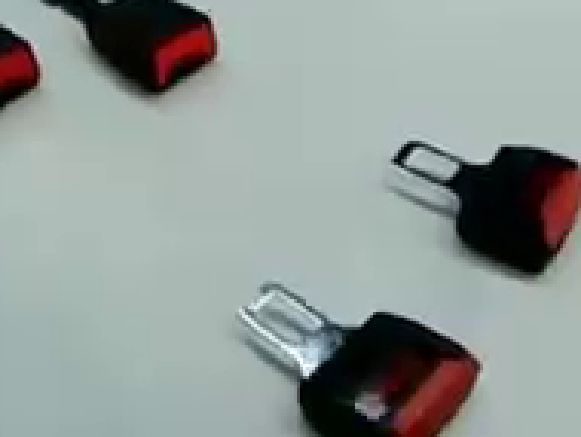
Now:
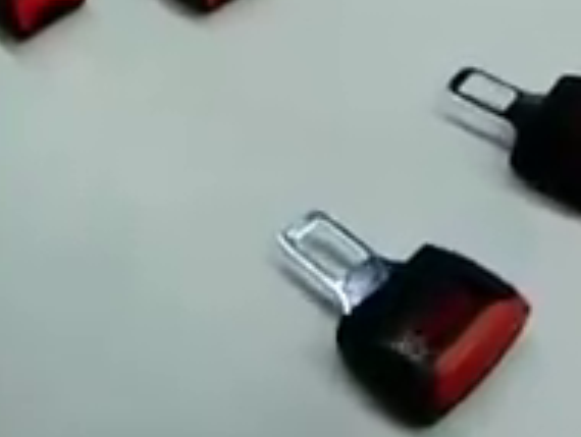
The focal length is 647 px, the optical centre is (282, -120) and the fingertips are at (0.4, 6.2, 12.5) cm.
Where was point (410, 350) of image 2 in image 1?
[368, 408]
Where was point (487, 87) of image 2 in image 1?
[431, 159]
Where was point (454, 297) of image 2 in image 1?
[406, 359]
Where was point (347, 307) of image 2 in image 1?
[305, 371]
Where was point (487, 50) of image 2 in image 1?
[431, 122]
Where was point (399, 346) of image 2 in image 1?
[356, 405]
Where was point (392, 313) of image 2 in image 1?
[349, 375]
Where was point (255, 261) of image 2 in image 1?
[215, 332]
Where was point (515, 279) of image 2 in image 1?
[464, 340]
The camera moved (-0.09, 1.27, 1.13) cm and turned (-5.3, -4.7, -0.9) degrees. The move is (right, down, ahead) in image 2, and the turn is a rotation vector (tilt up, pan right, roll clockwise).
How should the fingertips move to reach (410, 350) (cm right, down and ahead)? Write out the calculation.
In image 1: (368, 408)
Lens distortion: too large to triangulate
Depth by eye ≈ 14.8 cm
Right of the camera ≈ 3.7 cm
Down from the camera ≈ 13.6 cm
Offset = (right, down, depth) - fingertips = (3.7, 13.6, 14.8) - (0.4, 6.2, 12.5) = (3.3, 7.4, 2.3) cm
Between the fingers? no
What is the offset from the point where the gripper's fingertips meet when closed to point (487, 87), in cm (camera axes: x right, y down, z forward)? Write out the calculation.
In image 1: (431, 159)
Lens distortion: too large to triangulate
Depth by eye ≈ 26.4 cm
Right of the camera ≈ 9.0 cm
Down from the camera ≈ 9.1 cm
Offset = (right, down, depth) - fingertips = (9.0, 9.1, 26.4) - (0.4, 6.2, 12.5) = (8.6, 2.9, 13.9) cm
Between the fingers? no
